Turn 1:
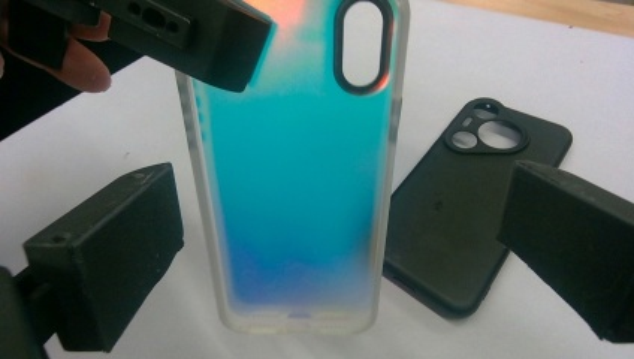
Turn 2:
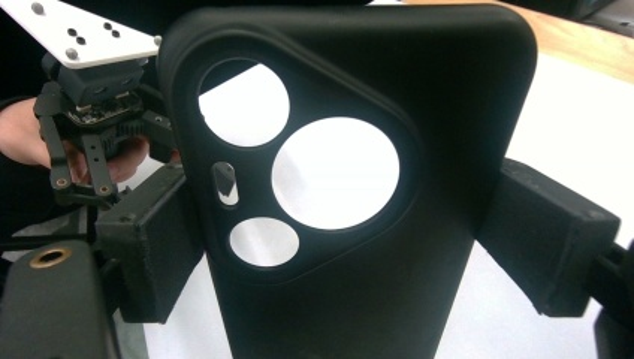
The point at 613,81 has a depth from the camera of 0.32 metres.
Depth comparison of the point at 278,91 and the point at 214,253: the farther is the point at 278,91.
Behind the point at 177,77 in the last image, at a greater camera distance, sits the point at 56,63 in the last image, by 0.14 metres.
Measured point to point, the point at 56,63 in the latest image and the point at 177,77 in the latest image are 0.20 metres apart.
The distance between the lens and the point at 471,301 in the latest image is 0.23 metres.
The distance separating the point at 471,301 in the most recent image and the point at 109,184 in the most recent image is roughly 0.26 metres.
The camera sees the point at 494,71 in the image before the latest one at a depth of 0.29 metres.
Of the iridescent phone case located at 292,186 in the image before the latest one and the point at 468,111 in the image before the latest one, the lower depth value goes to the iridescent phone case located at 292,186 in the image before the latest one.
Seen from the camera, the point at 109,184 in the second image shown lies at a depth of 0.21 metres.
